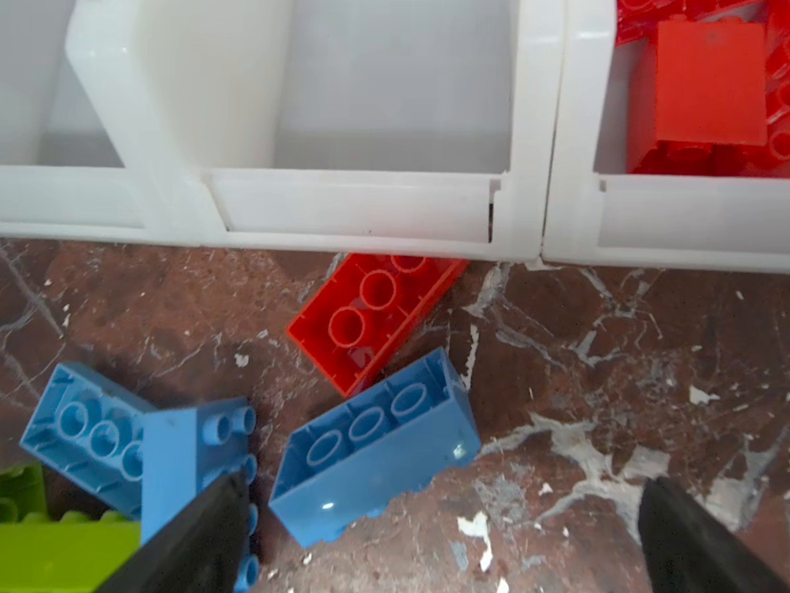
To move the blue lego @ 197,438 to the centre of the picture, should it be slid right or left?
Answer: Right.
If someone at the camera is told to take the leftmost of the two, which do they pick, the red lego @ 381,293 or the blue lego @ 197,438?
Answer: The blue lego.
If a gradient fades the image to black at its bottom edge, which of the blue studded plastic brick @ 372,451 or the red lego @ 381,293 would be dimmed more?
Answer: The blue studded plastic brick.
